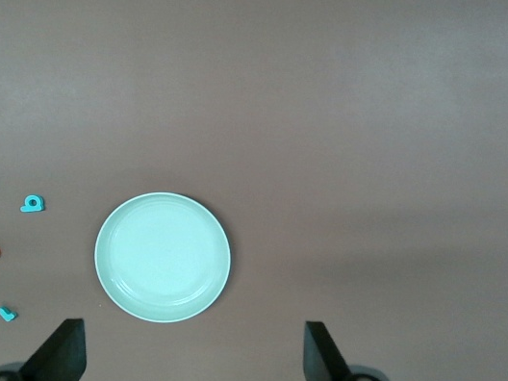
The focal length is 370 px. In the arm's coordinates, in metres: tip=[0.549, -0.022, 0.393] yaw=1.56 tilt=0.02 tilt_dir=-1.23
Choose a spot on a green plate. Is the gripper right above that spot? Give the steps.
Green plate: pixel (163, 258)
Going straight down, the gripper lands at: (217, 201)
Offset right in the image ≈ -0.083 m
Offset up in the image ≈ -0.086 m
Image right, in the arm's axes = (cos(yaw), sin(yaw)) = (cos(1.56), sin(1.56)) = (0.011, 1.000)
Image up, in the arm's axes = (-sin(yaw), cos(yaw)) = (-1.000, 0.011)
Move = offset right × image right + offset up × image up = -0.083 × (0.011, 1.000) + (-0.086) × (-1.000, 0.011) = (0.085, -0.084) m
Target = tip + move = (0.549, -0.022) + (0.085, -0.084) = (0.634, -0.106) m
Distance to move = √(0.085² + (-0.084)²) = 0.120 m
Lined up (within 0.02 m)? 0.120 ≥ 0.02, so no
